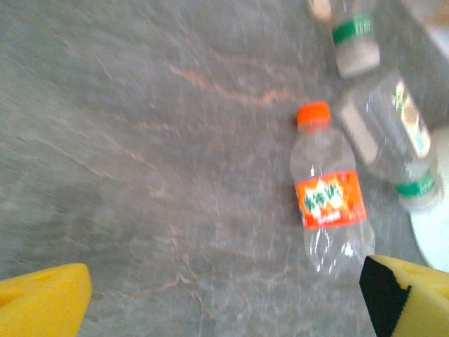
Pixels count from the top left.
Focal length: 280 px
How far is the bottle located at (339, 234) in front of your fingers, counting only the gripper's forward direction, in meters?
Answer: 0.111 m.
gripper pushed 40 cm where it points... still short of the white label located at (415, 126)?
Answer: No.
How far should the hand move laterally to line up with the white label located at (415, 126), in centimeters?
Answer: 19.2 cm to the right.
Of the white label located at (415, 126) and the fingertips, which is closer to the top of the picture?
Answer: The white label located at (415, 126).
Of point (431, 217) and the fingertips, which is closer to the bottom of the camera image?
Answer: The fingertips.
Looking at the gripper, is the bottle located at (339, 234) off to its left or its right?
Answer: Right.
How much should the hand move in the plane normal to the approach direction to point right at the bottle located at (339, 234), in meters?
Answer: 0.093 m to the right, 0.074 m down.
